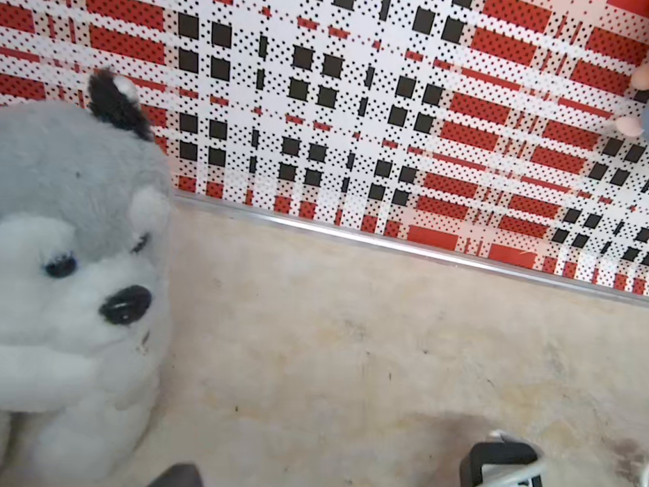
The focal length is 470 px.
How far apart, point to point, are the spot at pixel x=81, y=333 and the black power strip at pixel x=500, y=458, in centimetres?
25.8 cm
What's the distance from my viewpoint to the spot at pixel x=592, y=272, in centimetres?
60.9 cm
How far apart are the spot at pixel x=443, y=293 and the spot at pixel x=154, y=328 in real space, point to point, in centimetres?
31.6 cm
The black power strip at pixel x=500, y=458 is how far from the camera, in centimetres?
30.9 cm
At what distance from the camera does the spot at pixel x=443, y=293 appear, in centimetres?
52.0 cm
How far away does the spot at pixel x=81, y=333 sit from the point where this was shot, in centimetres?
24.7 cm
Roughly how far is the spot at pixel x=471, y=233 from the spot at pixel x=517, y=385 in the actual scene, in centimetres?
22.2 cm
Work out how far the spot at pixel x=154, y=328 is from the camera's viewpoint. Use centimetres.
30.8 cm
